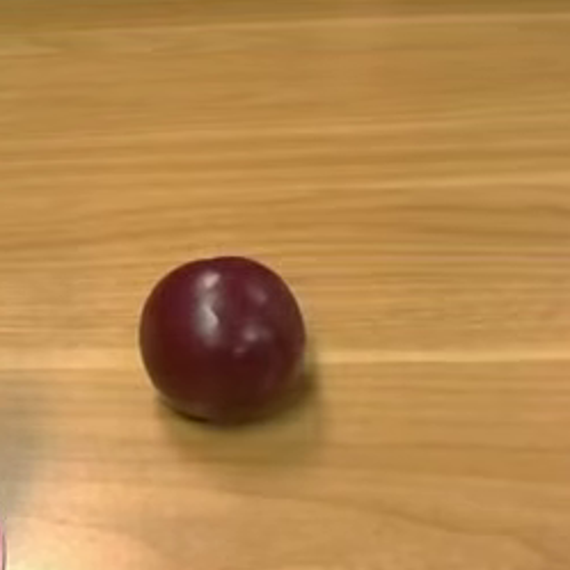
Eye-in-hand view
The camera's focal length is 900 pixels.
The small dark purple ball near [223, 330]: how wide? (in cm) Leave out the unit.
5.2

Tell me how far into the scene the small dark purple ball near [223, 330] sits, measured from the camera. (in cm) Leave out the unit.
27.5

